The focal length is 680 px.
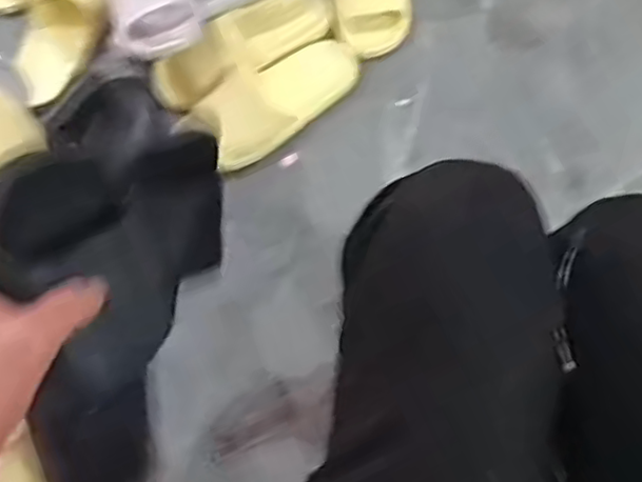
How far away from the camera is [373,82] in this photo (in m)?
0.958

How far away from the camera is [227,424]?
840mm

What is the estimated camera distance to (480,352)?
1.486ft

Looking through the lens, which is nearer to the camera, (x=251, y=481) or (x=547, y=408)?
(x=547, y=408)

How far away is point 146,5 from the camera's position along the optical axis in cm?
89.2

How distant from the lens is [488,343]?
455 millimetres

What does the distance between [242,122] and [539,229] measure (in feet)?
1.655

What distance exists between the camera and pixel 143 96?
0.914 metres

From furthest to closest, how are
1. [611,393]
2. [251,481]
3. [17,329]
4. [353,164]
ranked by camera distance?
[353,164] > [251,481] > [611,393] > [17,329]

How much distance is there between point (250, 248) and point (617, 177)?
0.493m

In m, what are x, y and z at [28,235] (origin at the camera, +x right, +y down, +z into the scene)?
(-0.154, -0.003, 0.358)

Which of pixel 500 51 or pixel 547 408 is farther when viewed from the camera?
pixel 500 51

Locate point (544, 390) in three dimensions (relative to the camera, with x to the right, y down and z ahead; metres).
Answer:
(0.146, 0.098, 0.446)

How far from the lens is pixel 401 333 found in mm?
452

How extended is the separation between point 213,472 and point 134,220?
18.94 inches

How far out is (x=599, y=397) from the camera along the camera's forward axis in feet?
1.445

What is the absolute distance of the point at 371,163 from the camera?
917 millimetres

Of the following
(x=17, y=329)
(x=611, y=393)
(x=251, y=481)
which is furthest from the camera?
(x=251, y=481)

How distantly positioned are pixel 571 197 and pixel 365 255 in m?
0.538

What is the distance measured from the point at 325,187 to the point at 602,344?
1.698 feet

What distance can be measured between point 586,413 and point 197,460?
1.681ft

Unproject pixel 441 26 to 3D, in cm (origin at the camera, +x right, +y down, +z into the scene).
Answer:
(17.4, -31.1, 98.7)

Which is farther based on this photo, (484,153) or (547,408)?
(484,153)
